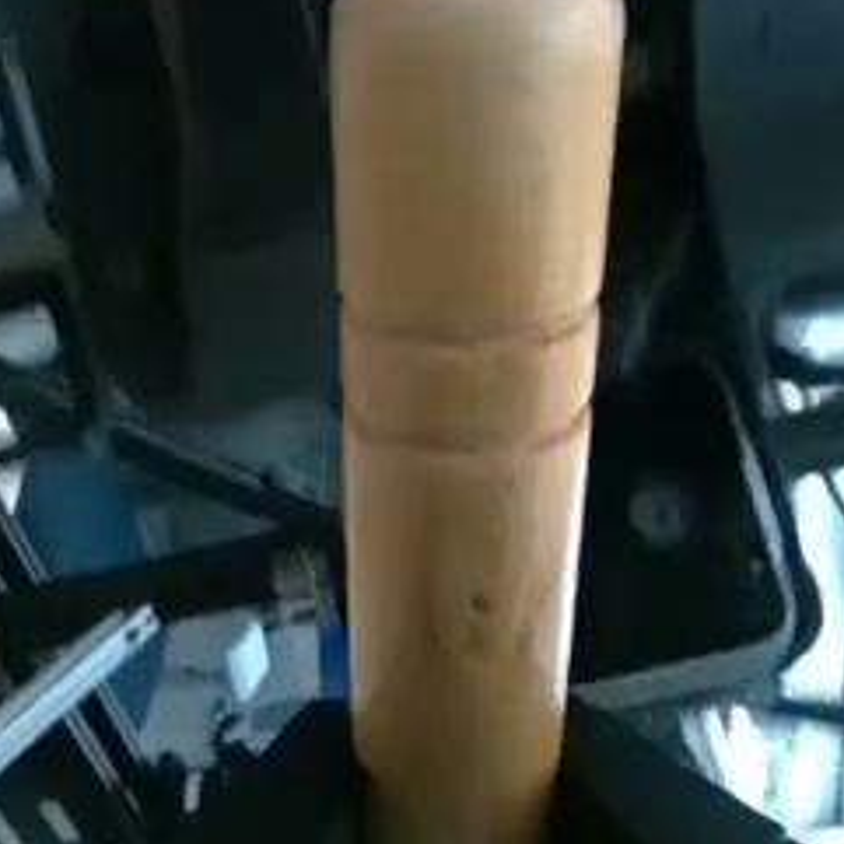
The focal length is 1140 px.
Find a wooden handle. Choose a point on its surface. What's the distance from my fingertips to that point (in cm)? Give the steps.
Where the fingertips would meet: at (429, 738), depth ≈ 11.0 cm
Wooden handle: at (474, 26), depth ≈ 6.6 cm
Forward = object depth − fingertip depth = 6.6 − 11.0 = -4.4 cm
Right of the fingertips ≈ -0.1 cm
Down from the fingertips ≈ -4.9 cm
Total distance = √(forward² + right² + down²) = √((-4.4)² + (-0.1)² + (-4.9)²) = 6.6 cm
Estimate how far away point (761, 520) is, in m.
0.141
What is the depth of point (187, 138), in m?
0.106
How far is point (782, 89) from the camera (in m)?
0.108
